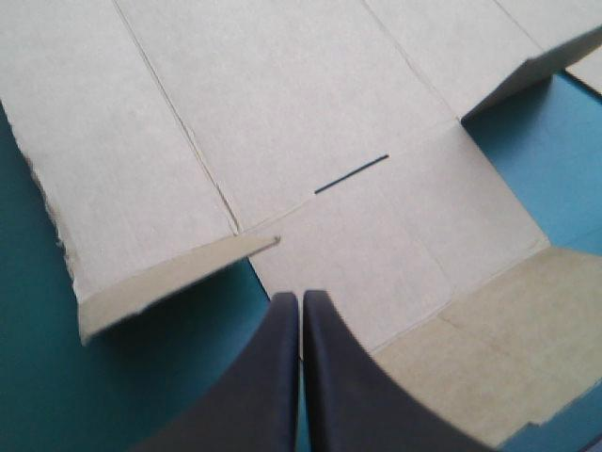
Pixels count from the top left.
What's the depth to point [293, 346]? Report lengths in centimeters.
8.9

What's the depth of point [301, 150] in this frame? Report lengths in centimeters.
31.1

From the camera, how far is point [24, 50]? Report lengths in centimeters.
32.2

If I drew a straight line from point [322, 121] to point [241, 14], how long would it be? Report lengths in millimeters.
105

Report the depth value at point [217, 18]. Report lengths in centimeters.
34.4

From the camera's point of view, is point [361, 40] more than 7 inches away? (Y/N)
Y

